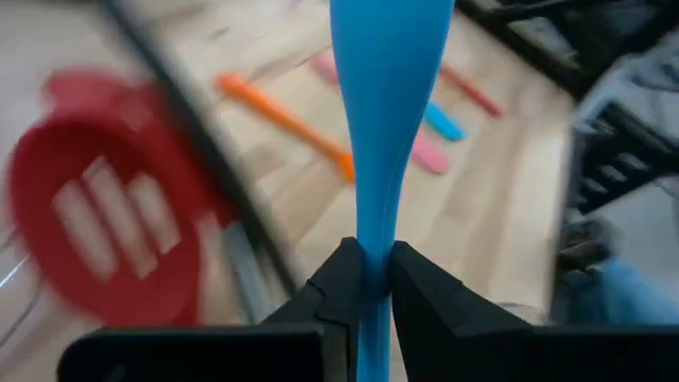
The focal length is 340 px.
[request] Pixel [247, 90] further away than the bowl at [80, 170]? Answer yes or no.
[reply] Yes
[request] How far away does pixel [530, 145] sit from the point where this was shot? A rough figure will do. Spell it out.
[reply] Four hundred eighty-eight millimetres
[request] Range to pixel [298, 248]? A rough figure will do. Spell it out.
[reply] Two hundred sixty-six millimetres
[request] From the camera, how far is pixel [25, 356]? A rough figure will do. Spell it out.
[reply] One hundred seventy-seven millimetres
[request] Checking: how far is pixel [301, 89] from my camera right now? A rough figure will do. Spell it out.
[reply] Three hundred sixty-three millimetres
